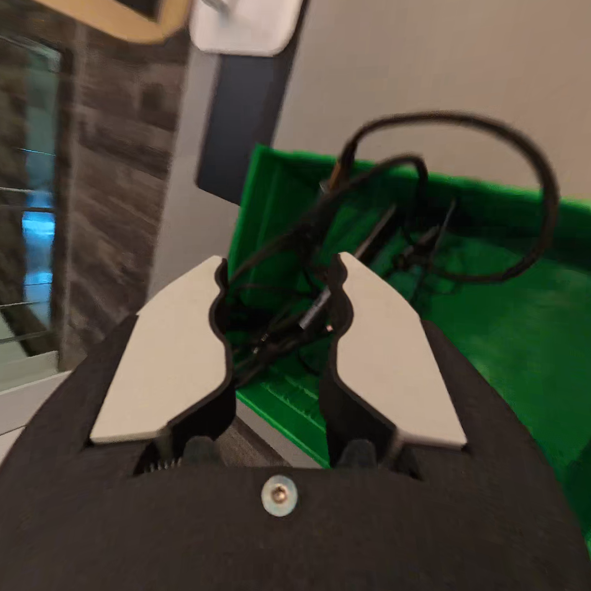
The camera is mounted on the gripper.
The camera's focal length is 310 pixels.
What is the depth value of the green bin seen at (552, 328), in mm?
Around 234 mm.
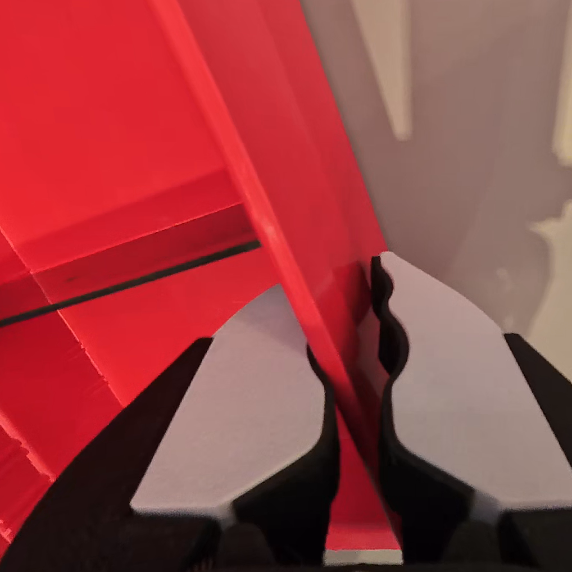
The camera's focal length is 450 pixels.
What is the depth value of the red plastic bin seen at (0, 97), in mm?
Around 210 mm.
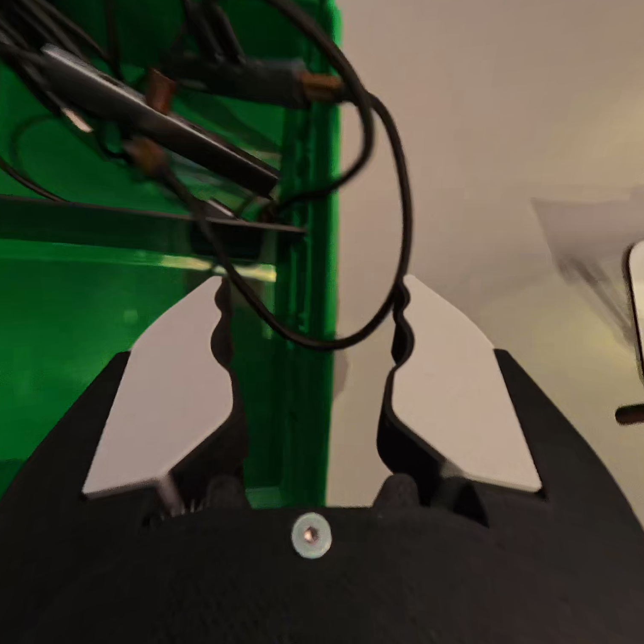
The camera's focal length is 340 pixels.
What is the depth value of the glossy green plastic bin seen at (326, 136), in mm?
Around 164 mm.
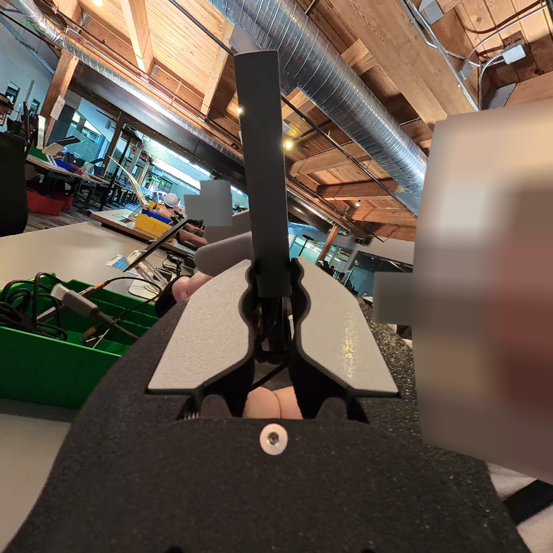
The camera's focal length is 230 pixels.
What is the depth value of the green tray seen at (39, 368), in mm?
Around 297 mm.
